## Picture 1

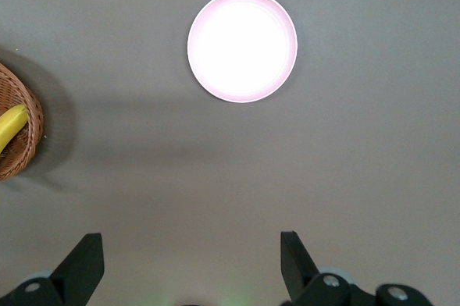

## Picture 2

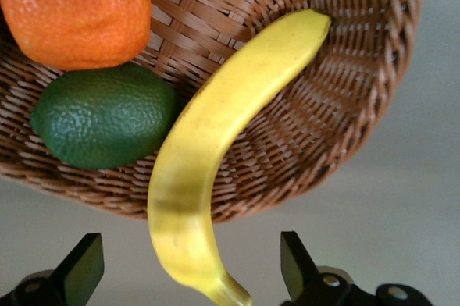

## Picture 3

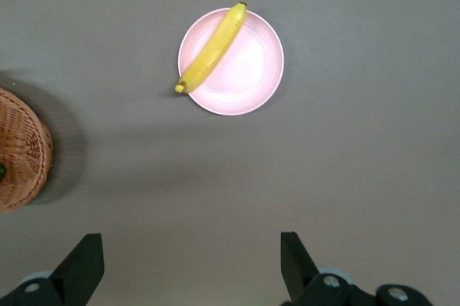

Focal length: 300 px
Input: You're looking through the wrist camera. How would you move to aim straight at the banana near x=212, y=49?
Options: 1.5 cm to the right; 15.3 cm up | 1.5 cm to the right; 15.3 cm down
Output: 1.5 cm to the right; 15.3 cm up
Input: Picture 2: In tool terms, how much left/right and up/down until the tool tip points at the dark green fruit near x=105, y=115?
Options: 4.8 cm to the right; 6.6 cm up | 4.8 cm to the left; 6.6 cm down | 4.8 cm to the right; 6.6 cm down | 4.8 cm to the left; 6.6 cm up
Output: 4.8 cm to the left; 6.6 cm up
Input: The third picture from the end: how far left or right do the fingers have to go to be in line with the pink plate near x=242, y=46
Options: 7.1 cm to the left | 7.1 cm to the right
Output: 7.1 cm to the right
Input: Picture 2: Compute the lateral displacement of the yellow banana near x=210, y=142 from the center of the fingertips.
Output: 1.0 cm to the right
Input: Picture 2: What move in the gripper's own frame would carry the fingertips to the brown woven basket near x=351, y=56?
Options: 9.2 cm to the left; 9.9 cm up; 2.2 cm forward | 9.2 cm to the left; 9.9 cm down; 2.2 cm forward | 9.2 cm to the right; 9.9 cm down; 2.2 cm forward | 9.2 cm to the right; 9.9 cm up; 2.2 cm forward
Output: 9.2 cm to the right; 9.9 cm up; 2.2 cm forward
